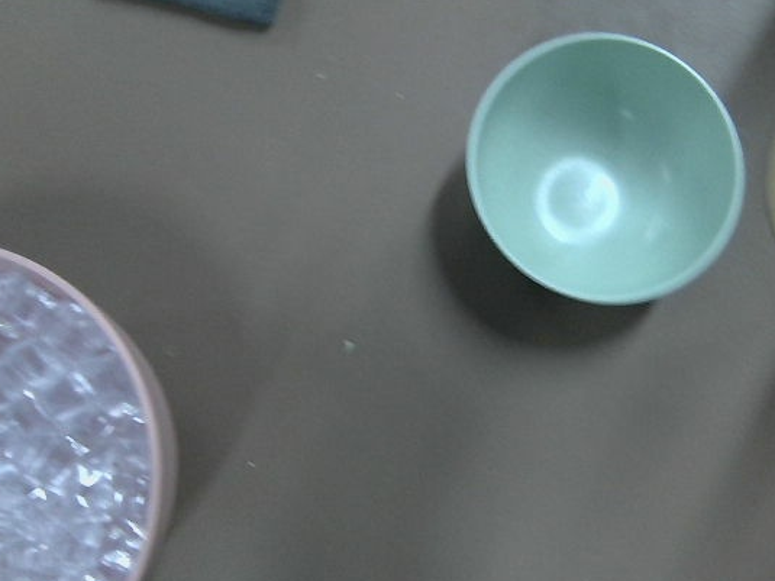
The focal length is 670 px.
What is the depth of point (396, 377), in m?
0.37
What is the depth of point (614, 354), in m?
0.37
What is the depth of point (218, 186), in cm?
38.1
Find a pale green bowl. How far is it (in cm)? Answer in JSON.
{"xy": [606, 155], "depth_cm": 37.3}
